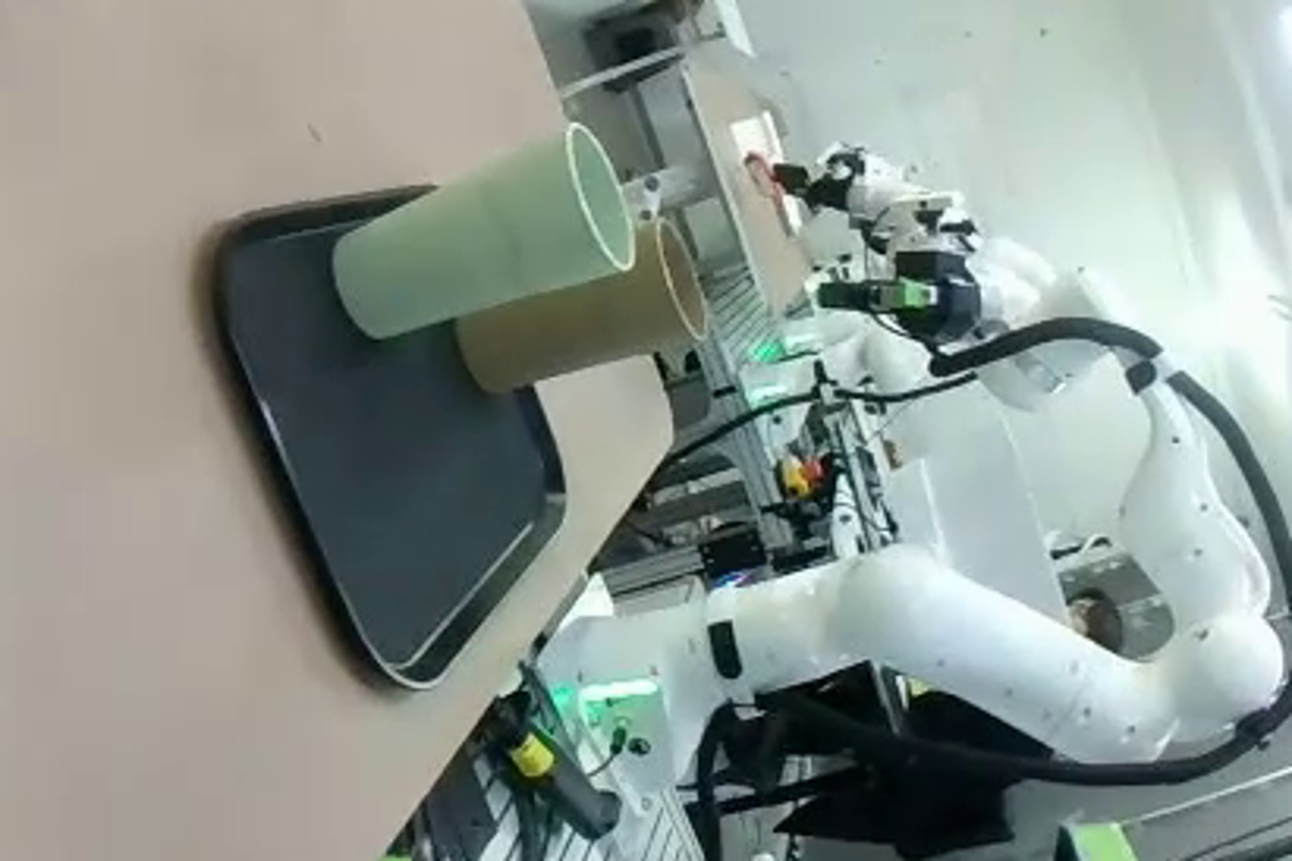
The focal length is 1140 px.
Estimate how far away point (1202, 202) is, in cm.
459.3
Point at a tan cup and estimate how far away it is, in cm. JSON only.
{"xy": [627, 315], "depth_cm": 72.0}
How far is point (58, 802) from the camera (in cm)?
33.5
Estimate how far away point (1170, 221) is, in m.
4.95
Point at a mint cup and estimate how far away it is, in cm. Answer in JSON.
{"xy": [529, 224], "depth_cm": 58.2}
